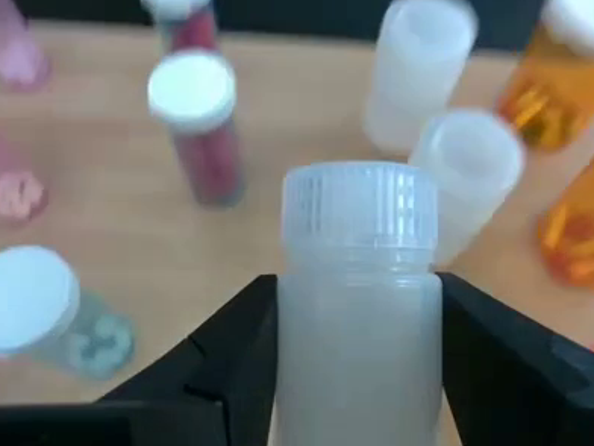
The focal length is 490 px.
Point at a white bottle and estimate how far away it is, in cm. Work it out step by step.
Position in the image: (468, 152)
Endpoints: (414, 150), (494, 211)
Span in pixels = sqrt((494 - 414)^2 + (211 - 150)^2) = 101 px
Real span: about 3.1 cm
Distance = focal length * real span / span in pixels = 490 * 3.1 / 101 = 15.0 cm
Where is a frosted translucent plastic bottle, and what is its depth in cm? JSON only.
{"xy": [358, 389], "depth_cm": 8.8}
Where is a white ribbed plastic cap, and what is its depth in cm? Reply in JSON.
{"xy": [21, 288], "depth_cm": 12.1}
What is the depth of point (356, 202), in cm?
9.2
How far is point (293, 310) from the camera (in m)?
0.09
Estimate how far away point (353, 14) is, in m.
0.30
